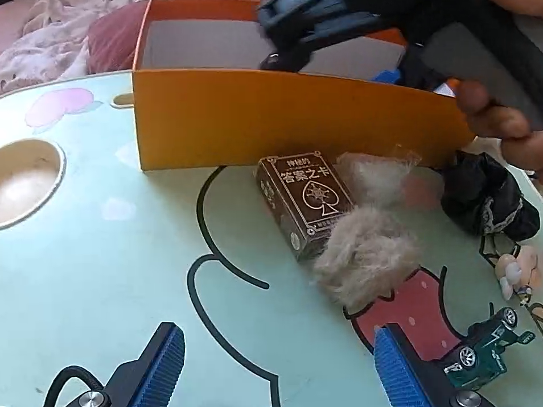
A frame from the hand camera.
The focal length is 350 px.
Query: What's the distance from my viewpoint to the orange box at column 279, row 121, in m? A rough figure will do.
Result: The camera is 0.19 meters from the orange box at column 279, row 121.
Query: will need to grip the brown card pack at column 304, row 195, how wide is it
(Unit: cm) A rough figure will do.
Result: Maybe 4 centimeters.
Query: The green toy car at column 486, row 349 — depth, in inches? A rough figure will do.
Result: The green toy car at column 486, row 349 sits about 5 inches away.
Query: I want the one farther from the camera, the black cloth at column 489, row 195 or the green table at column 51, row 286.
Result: It would be the black cloth.
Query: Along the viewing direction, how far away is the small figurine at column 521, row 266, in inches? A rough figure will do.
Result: I'd say 7 inches.
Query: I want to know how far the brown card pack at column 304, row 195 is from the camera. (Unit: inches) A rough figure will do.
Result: The depth is 7 inches.
